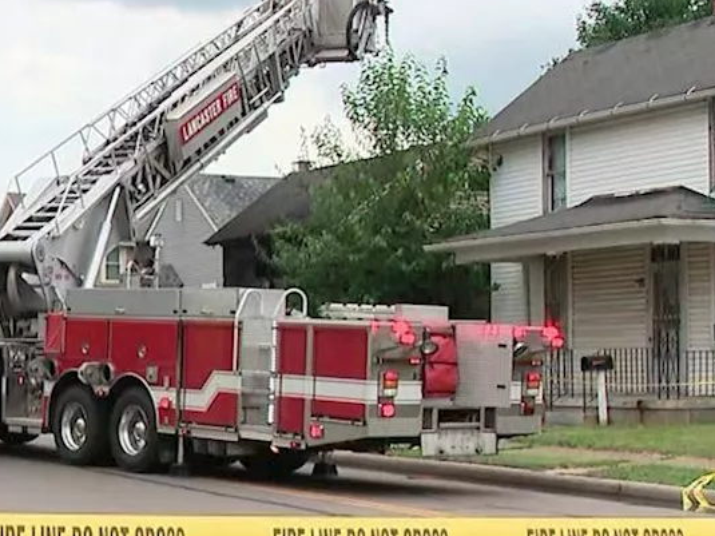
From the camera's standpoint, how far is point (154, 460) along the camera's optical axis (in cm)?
1683

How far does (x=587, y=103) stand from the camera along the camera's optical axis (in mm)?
29146

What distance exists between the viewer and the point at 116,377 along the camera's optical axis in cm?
1727

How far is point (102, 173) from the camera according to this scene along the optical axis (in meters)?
19.9

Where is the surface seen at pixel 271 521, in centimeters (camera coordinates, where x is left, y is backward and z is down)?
(34, -627, 101)

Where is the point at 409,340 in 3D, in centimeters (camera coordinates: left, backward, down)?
(-49, -1476, 67)

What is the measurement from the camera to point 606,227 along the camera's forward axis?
83.0 ft

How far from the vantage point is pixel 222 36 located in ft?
70.0

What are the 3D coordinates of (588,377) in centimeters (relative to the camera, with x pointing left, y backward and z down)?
(-390, -2679, 185)

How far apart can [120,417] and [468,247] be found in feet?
41.1

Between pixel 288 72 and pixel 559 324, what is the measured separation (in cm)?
964

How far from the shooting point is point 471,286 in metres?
32.0

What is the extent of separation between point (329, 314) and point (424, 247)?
47.9 feet

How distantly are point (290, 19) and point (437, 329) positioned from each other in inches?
310

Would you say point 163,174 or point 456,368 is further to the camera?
point 163,174

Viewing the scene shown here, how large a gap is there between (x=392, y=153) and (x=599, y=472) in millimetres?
15293

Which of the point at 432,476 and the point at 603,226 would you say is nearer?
the point at 432,476

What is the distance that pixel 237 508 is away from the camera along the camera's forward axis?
531 inches

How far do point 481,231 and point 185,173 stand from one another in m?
11.6

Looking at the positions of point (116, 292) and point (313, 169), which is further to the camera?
point (313, 169)

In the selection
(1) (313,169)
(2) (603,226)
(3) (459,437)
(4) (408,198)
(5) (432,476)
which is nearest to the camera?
(3) (459,437)

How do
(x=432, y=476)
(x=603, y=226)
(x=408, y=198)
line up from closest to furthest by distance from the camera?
(x=432, y=476) < (x=603, y=226) < (x=408, y=198)

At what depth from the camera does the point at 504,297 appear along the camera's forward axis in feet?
102
